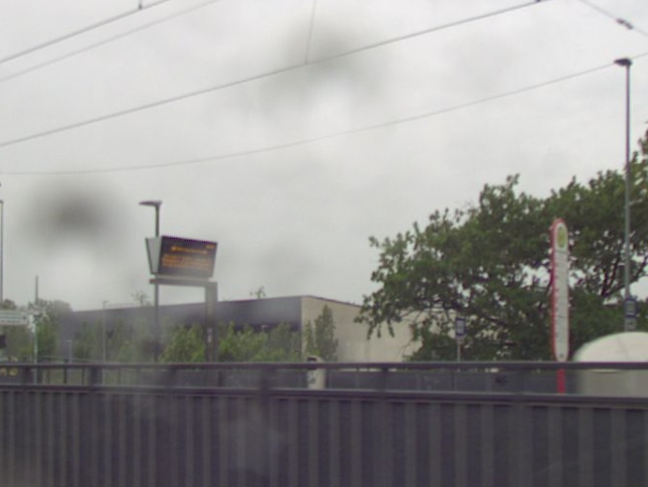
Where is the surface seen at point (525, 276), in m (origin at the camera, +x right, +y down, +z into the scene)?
(7.08, 1.21, 36.48)

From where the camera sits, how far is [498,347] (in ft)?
120

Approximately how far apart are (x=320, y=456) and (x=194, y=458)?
0.88 metres

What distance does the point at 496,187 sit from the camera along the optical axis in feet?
117

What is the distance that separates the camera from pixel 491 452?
4297 millimetres

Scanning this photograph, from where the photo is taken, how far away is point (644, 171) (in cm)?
3107

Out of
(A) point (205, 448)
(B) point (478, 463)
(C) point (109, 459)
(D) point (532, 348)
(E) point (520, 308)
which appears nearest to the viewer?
(B) point (478, 463)

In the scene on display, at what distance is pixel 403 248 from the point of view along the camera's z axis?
38.0 m

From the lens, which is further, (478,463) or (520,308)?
(520,308)

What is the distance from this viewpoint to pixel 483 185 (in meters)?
35.8

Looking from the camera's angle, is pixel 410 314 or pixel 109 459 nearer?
pixel 109 459

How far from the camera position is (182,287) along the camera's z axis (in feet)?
69.1

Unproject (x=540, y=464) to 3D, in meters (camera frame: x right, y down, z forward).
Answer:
(0.88, 0.88, 4.12)

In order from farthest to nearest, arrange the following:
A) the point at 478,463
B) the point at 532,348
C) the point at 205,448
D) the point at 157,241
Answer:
the point at 532,348, the point at 157,241, the point at 205,448, the point at 478,463

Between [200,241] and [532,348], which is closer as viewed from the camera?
[200,241]

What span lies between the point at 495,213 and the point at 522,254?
5.63ft

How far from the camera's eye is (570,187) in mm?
35515

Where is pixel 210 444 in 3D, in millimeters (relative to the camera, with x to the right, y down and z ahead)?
(-605, 1040, 5274)

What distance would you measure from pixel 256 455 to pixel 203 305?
1684cm

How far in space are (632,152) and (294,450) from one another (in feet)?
93.2

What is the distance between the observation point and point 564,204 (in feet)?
108

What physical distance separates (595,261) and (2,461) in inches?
1155

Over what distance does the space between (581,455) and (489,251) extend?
31.1 meters
